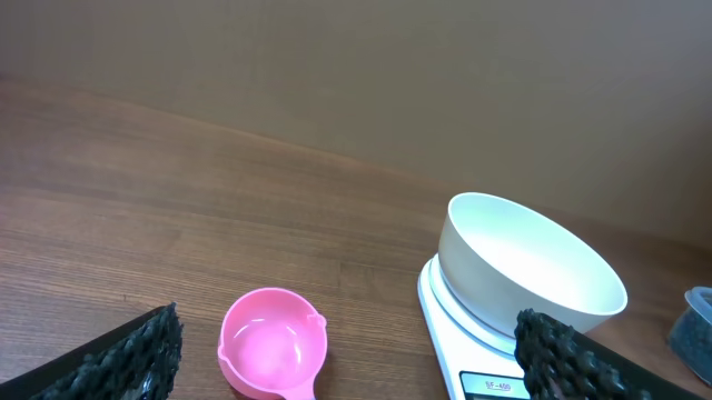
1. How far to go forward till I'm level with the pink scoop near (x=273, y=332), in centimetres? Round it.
about 13 cm
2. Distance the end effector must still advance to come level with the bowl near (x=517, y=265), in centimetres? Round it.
about 26 cm
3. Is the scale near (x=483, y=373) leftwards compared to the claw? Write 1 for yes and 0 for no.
0
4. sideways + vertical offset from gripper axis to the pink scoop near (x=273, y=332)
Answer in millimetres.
62 mm left; 136 mm down
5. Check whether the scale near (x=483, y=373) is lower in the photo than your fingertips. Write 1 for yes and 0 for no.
1
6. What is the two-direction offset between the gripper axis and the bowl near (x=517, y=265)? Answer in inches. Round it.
7 in right; 7 in down
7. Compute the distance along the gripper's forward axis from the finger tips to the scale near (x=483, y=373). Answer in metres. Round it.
about 0.13 m
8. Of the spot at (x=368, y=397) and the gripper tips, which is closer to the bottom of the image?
the spot at (x=368, y=397)
